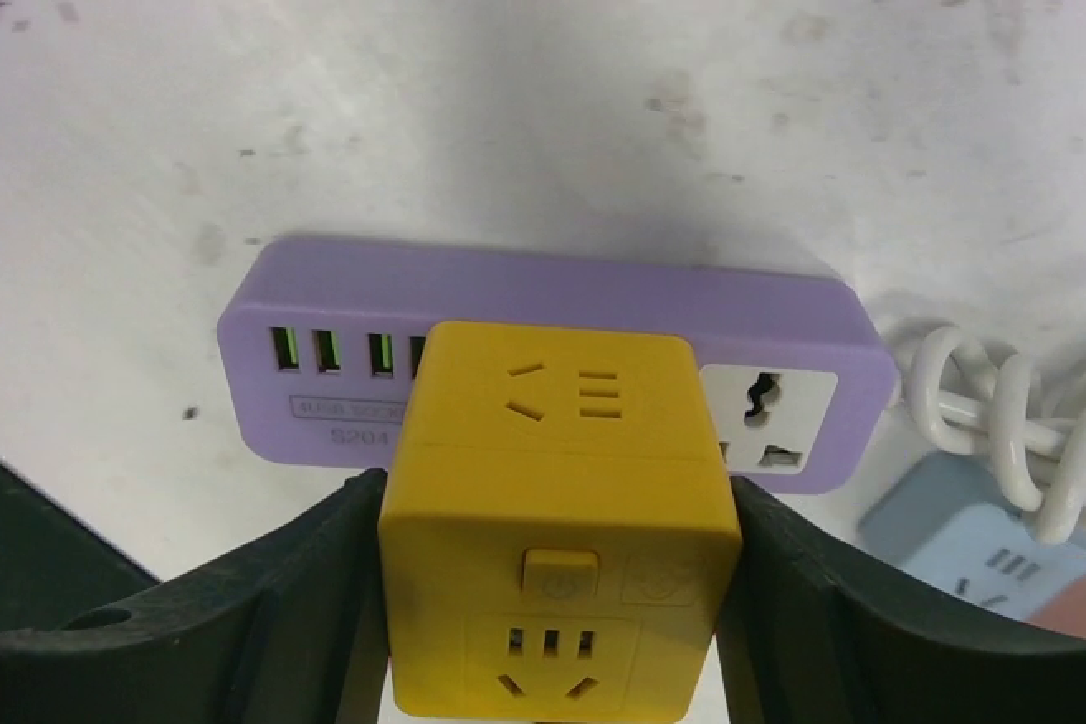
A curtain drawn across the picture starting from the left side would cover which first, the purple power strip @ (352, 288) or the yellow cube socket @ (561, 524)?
the purple power strip
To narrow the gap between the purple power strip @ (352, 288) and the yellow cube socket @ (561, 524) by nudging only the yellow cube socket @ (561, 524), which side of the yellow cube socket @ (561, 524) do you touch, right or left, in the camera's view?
right
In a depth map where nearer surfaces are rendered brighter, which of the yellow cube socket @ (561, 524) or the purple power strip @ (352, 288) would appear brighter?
the yellow cube socket
